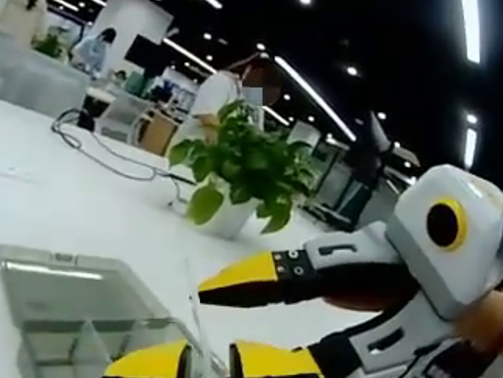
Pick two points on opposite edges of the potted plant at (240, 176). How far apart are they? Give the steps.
True size ≈ 29.2 cm
Endpoints: (189, 141), (291, 212)
Apparent size = √((291 − 189)² + (212 − 141)²) = 124 px
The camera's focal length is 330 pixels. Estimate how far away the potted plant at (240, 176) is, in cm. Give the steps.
Distance = focal length × true size / apparent size = 330 × 29.2 / 124 = 77.7 cm
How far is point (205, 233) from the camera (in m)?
0.772
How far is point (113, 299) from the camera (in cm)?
32.2
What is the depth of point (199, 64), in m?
5.707
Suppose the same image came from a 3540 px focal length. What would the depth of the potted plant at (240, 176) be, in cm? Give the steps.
Distance = focal length × true size / apparent size = 3540 × 29.2 / 124 = 833.6 cm
